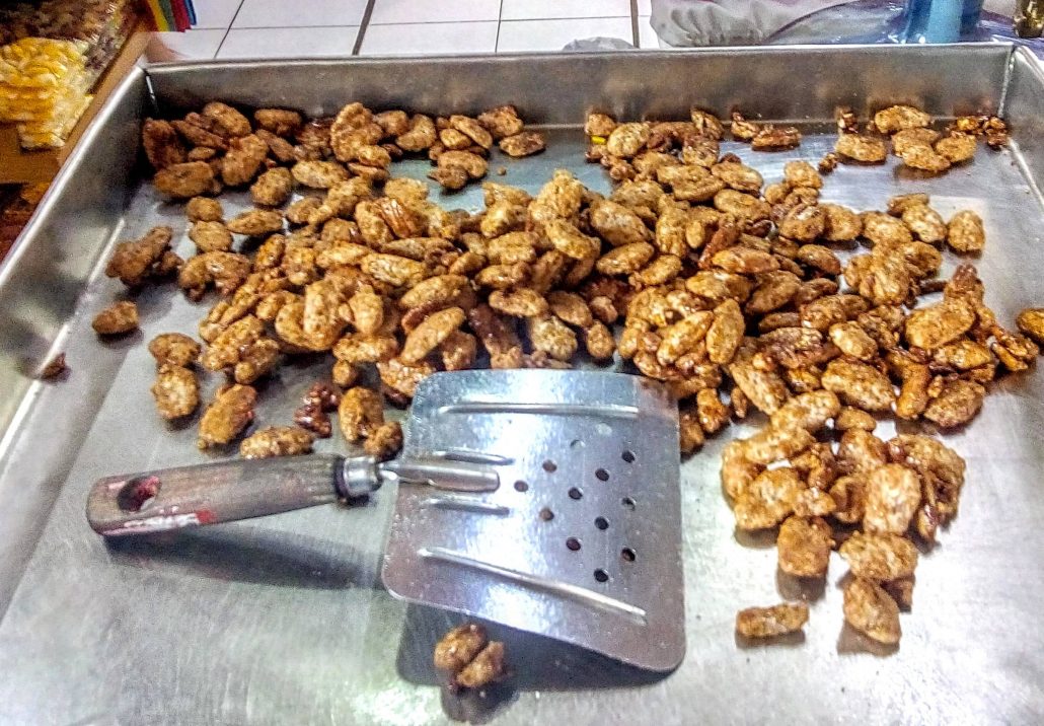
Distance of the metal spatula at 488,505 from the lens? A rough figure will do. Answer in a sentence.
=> The metal spatula at 488,505 lies at roughly 509 millimetres from the camera.
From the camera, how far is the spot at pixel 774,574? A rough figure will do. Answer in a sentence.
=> The distance from the camera to the spot at pixel 774,574 comes out to 517 millimetres.
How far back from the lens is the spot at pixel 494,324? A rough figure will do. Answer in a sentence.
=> From the viewpoint of this photo, the spot at pixel 494,324 is 586 millimetres away.
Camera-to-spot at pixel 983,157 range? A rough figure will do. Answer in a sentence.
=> The spot at pixel 983,157 has a depth from the camera of 696 millimetres.
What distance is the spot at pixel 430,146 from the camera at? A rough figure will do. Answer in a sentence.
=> From the viewpoint of this photo, the spot at pixel 430,146 is 724 millimetres away.
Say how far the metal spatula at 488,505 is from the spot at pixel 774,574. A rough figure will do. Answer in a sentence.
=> The metal spatula at 488,505 and the spot at pixel 774,574 are 125 millimetres apart.
